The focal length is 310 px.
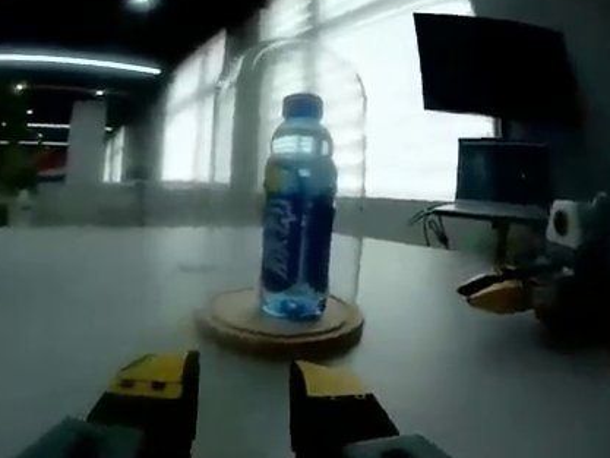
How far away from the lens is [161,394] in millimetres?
75

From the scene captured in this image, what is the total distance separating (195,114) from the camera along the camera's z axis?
10.982ft

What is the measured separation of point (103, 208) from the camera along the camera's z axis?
3.076 ft

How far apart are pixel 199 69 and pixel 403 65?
2.807 m

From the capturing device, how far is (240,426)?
14.4cm

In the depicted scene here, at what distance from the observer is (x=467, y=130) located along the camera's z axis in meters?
1.282

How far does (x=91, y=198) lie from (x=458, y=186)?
1349mm

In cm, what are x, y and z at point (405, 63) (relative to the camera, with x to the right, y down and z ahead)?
(59.7, -90.3, 149.2)

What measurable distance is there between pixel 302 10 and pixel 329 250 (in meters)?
2.489

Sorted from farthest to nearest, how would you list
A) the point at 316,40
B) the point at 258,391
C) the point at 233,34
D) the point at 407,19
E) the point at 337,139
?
1. the point at 233,34
2. the point at 316,40
3. the point at 407,19
4. the point at 337,139
5. the point at 258,391

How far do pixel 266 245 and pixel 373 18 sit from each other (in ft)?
6.341

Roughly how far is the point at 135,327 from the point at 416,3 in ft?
6.440

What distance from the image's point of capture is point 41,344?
6.66 inches

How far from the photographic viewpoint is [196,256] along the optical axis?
0.613 m

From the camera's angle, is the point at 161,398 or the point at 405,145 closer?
the point at 161,398

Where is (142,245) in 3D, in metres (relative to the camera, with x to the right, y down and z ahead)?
(-0.392, 0.041, 0.679)

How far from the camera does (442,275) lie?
22.06 inches

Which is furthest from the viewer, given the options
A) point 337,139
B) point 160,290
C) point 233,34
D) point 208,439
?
point 233,34

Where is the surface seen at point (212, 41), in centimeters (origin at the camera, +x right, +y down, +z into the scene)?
(-102.1, -224.6, 309.1)

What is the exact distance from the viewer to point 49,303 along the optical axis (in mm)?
250

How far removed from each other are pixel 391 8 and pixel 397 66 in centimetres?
42.4

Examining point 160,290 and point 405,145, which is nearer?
point 160,290

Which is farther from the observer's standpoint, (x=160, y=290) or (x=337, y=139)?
(x=160, y=290)
